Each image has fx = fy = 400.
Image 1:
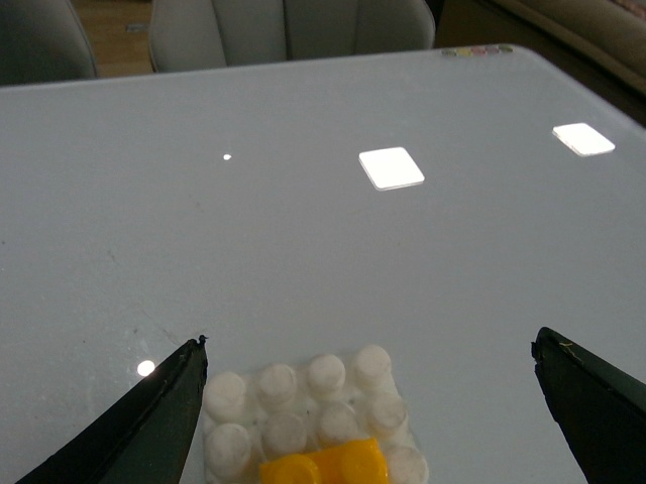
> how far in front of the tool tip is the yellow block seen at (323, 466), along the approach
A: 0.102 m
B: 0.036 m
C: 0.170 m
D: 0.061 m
B: 0.036 m
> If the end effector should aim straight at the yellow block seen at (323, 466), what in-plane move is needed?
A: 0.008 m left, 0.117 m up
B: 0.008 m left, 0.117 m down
B: 0.008 m left, 0.117 m down
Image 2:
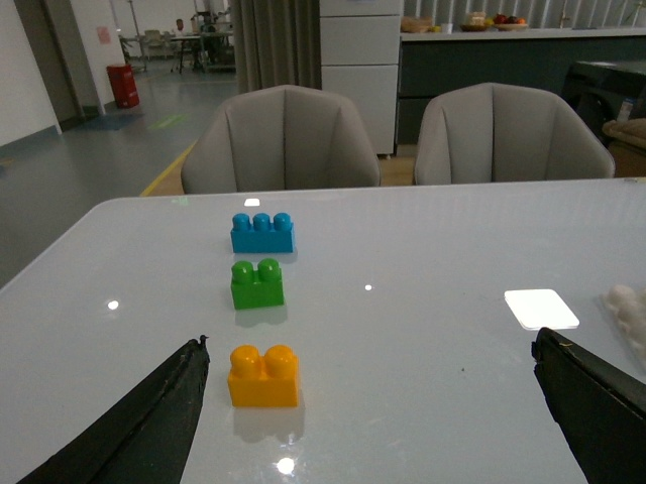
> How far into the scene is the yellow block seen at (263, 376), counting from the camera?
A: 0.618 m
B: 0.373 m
B: 0.373 m
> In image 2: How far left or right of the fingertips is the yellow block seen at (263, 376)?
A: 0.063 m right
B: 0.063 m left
B: 0.063 m left
